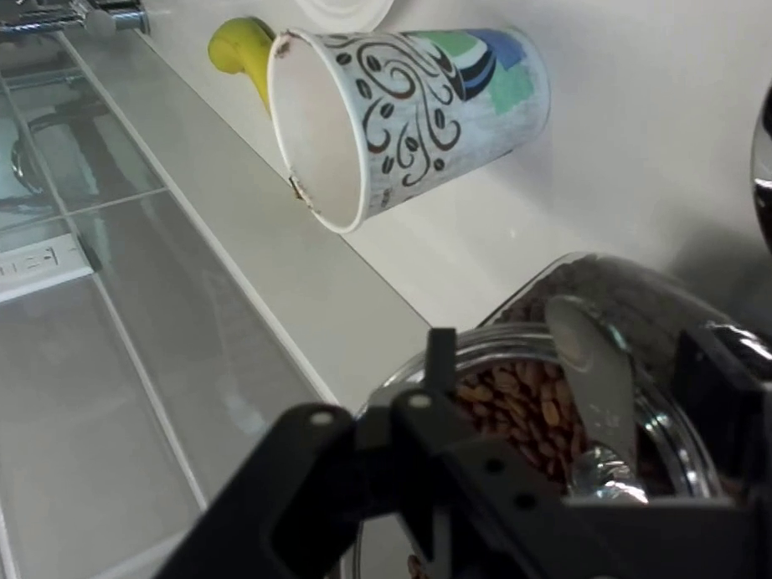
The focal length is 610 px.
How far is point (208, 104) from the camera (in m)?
0.785
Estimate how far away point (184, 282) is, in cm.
52.5
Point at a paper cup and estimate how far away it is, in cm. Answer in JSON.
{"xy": [403, 107], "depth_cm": 24.3}
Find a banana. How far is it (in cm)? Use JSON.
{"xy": [239, 44], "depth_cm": 53.6}
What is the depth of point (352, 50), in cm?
23.9
